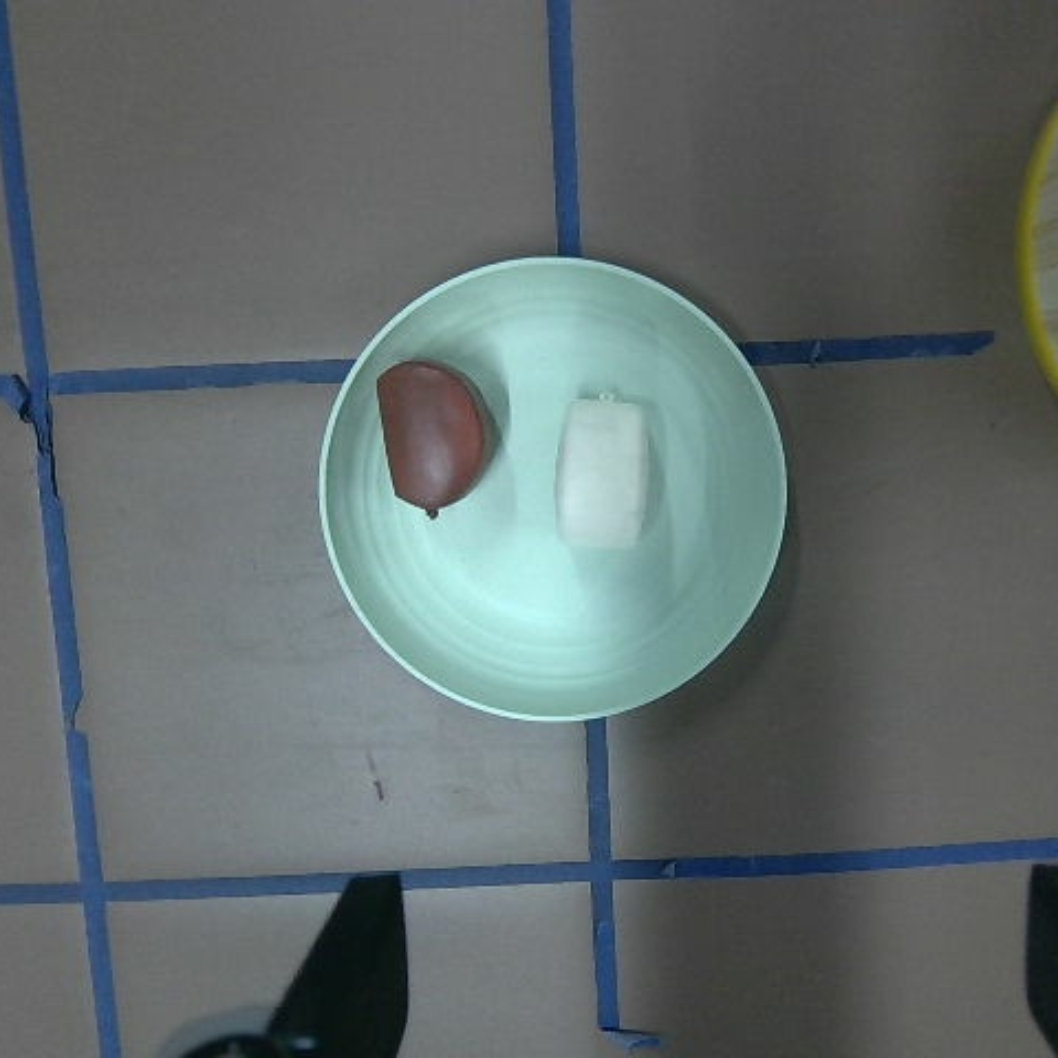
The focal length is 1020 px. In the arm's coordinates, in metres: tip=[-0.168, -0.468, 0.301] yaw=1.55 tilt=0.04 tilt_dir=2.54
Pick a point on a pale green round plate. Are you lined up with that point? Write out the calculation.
Pale green round plate: at (523, 627)
Spot straight below the gripper: (646, 607)
Offset right in the picture ~ -0.057 m
Offset up in the picture ~ -0.007 m
Picture right, in the arm's axes = (cos(yaw), sin(yaw)) = (cos(1.55), sin(1.55)) = (0.021, 1.000)
Picture up, in the arm's axes = (-sin(yaw), cos(yaw)) = (-1.000, 0.021)
Move = offset right * picture right + offset up * picture up = -0.057 * (0.021, 1.000) + (-0.007) * (-1.000, 0.021) = (0.006, -0.057) m
Goal = tip + move = (-0.168, -0.468) + (0.006, -0.057) = (-0.162, -0.525) m
Length of the move = sqrt(0.006**2 + (-0.057)**2) = 0.057 m
Lined up (within 0.02 m)? 0.057 >= 0.02, so no
